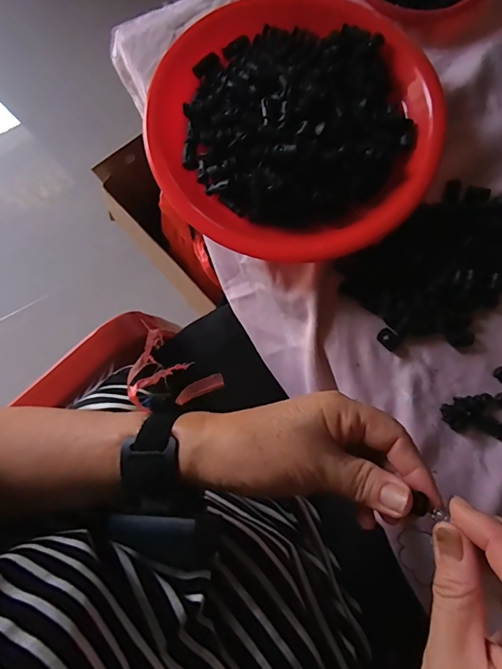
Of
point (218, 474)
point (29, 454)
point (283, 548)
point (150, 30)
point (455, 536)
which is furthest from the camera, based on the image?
point (150, 30)

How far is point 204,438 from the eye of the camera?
261 millimetres

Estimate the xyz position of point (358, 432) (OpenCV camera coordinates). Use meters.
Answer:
(0.066, 0.059, 0.254)

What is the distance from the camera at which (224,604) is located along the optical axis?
0.30 meters

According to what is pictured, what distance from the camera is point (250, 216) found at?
1.162ft

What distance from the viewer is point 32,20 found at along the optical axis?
159.5 cm

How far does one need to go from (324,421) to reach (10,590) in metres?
0.18

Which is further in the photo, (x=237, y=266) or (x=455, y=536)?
(x=237, y=266)

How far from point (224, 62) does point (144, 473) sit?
36.0cm

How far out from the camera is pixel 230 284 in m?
0.43

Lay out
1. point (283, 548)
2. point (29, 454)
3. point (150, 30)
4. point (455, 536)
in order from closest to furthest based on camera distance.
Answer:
point (455, 536), point (29, 454), point (283, 548), point (150, 30)

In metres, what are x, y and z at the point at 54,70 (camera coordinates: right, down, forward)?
(-0.899, -1.216, 1.888)

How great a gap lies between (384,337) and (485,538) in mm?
187

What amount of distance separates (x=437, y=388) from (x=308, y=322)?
127mm

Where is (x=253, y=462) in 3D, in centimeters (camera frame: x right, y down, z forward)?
(0.2, 7.3, 24.9)

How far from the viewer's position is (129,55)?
39.9 cm

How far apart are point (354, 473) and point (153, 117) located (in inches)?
12.89

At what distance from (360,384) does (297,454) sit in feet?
0.45

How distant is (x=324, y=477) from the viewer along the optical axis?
0.809 feet

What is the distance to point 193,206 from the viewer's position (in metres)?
0.36

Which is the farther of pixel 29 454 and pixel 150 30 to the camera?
pixel 150 30

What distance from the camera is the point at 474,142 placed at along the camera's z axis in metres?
0.37

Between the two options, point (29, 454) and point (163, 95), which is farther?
point (163, 95)
